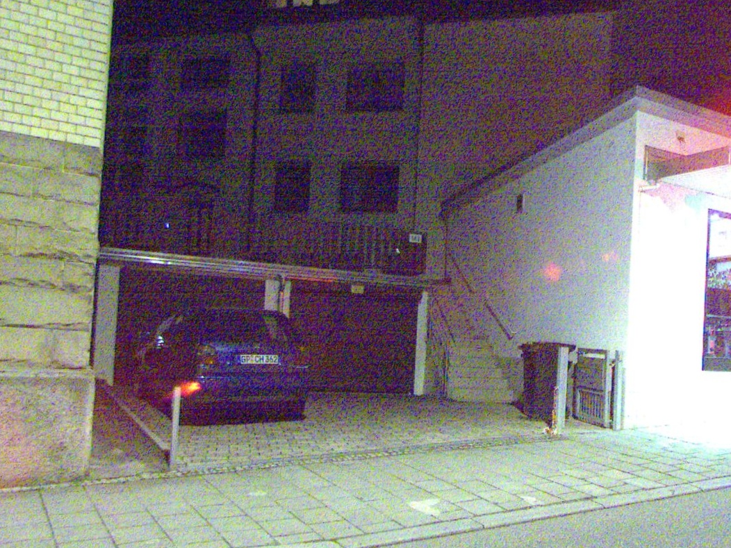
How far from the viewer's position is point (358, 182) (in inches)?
808

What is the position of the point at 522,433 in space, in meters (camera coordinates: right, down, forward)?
(1.83, 1.77, 7.78)

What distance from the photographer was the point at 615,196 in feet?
29.9

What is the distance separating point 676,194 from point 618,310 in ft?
6.11

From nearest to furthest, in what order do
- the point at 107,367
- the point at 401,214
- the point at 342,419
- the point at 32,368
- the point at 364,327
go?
1. the point at 32,368
2. the point at 342,419
3. the point at 107,367
4. the point at 364,327
5. the point at 401,214

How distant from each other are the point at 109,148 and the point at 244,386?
16.0 metres

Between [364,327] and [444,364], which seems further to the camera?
[364,327]

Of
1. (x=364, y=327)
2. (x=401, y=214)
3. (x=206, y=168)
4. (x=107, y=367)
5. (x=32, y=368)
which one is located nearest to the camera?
(x=32, y=368)

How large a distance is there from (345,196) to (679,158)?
12.4 m

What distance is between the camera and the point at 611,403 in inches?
338

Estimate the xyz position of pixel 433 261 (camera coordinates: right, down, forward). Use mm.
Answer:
(1777, -295, 17427)

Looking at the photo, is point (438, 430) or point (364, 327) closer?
point (438, 430)

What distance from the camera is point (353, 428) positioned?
26.4 feet

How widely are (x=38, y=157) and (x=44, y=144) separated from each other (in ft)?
0.34

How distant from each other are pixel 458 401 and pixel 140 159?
1322cm

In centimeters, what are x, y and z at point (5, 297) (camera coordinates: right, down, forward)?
(-282, 19, 554)

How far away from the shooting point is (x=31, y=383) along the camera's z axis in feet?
18.0

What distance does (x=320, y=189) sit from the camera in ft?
62.5

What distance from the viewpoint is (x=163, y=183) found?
1980 centimetres

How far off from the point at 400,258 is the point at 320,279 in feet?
5.94

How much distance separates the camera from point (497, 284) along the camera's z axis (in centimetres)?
1308

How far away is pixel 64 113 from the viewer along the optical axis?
5788mm
